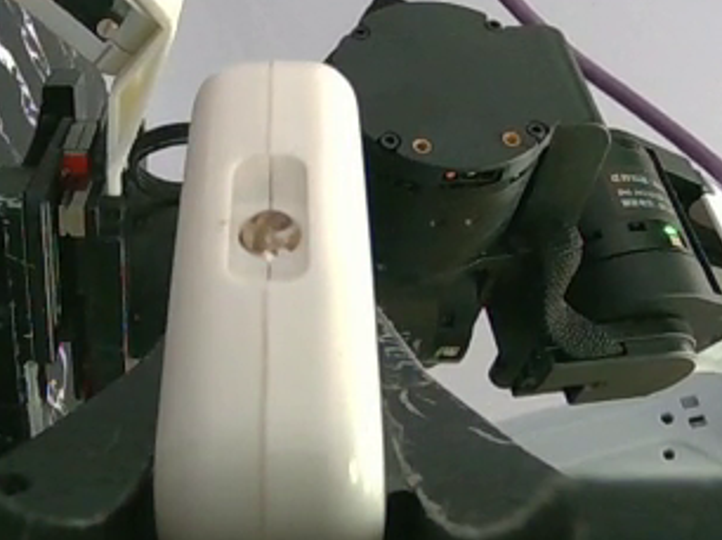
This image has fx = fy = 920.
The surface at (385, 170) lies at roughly 214 mm from the camera.
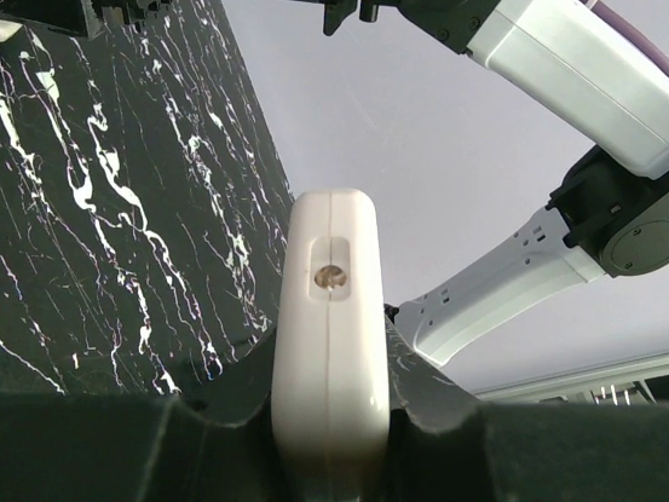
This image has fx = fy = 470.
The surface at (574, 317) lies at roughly 782 mm from the camera.
